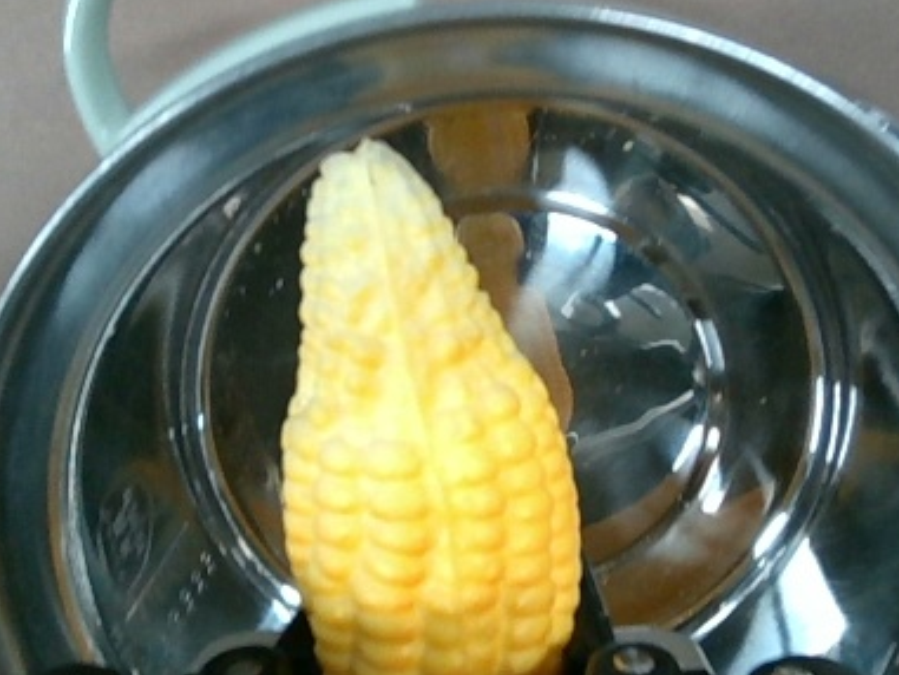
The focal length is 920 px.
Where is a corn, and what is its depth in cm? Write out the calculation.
Pixel: (432, 529)
Edges: (284, 476), (572, 476)
Apparent size = 572 − 284 = 288 px
Actual size ≈ 3.7 cm
Depth = focal length × actual size ÷ apparent size = 920 × 3.7 ÷ 288 = 11.8 cm
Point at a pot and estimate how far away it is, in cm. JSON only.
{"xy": [772, 305], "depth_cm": 25.8}
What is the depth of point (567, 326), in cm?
27.8
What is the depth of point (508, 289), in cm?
27.4
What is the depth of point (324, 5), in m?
0.279
